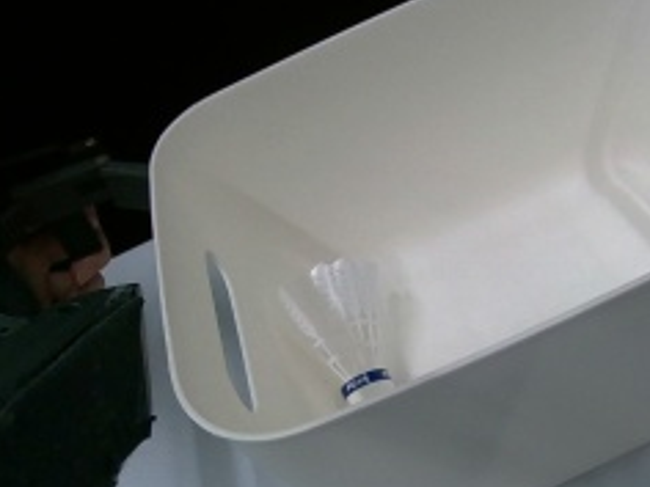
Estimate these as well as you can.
The distance from the camera to point column 128, row 254 is 470 millimetres.
The image puts the shuttlecock at pixel column 351, row 328 at a depth of 316 millimetres.
The depth of point column 384, row 92 is 300 millimetres.
The range from the camera to point column 235, row 116 is 287 millimetres.
Along the camera's viewing axis, point column 216, row 215 is 295 millimetres out.
